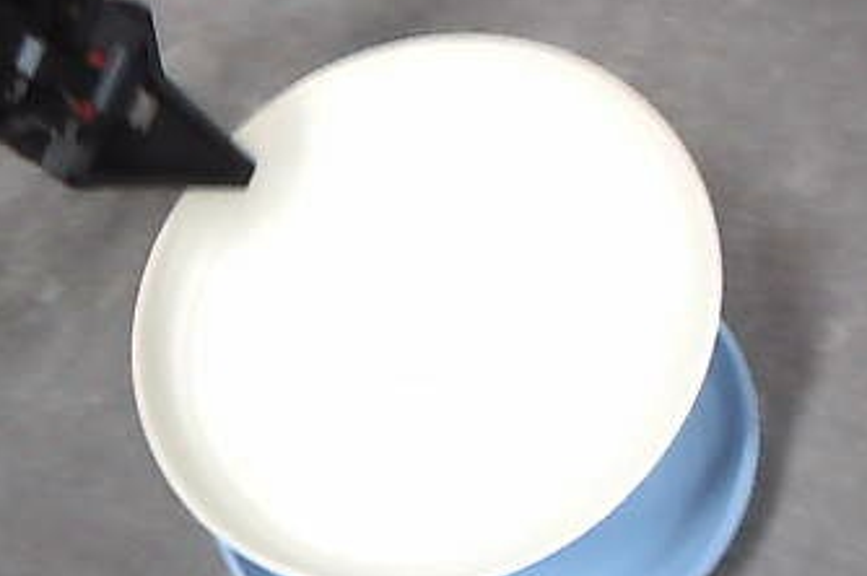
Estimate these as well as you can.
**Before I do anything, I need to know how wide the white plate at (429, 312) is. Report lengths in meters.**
About 0.193 meters.

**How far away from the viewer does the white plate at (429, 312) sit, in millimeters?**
About 402 millimeters.

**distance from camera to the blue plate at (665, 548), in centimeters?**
About 40.4 centimeters.

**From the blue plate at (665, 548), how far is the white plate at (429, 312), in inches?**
About 4.5 inches.

